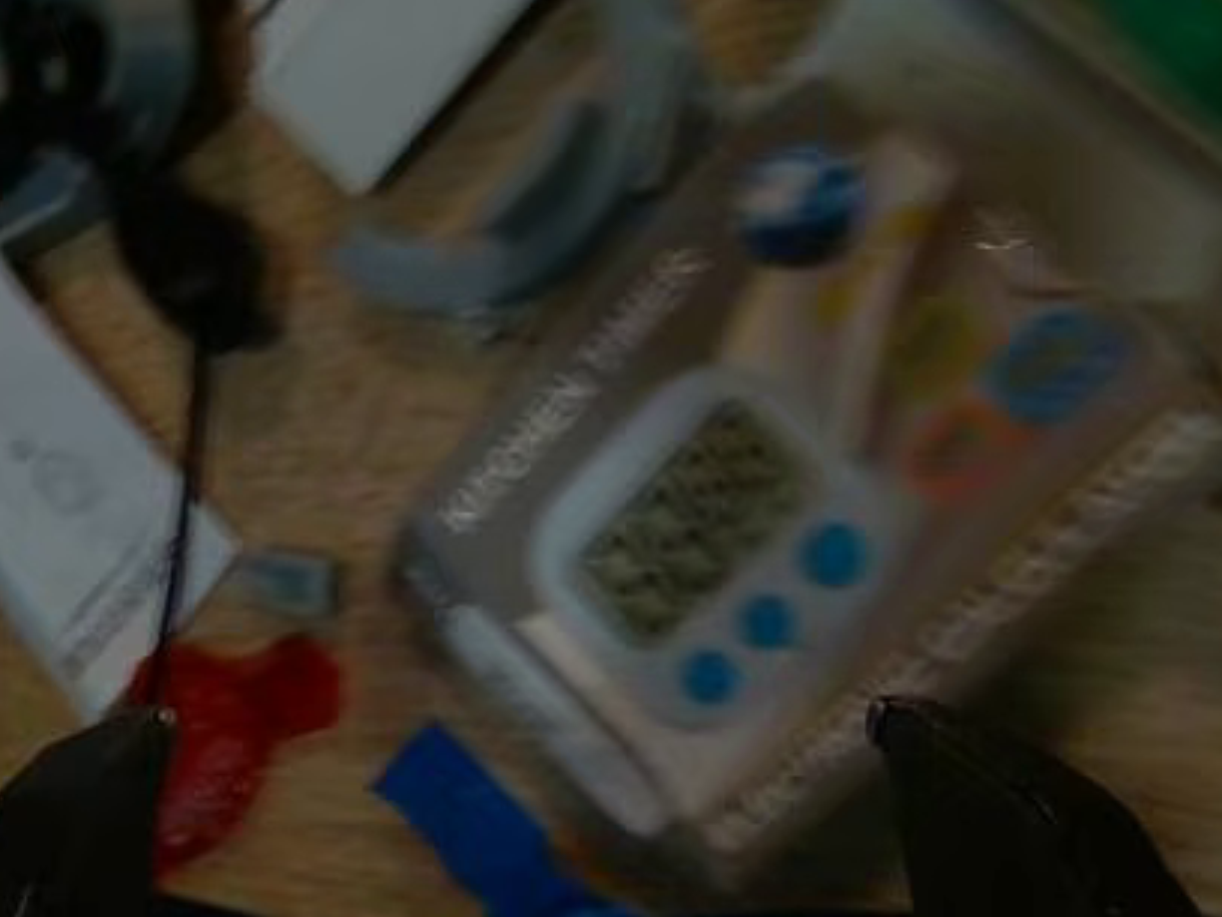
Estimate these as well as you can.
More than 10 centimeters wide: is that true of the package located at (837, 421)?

No.

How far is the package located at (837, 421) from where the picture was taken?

12.9 centimeters.

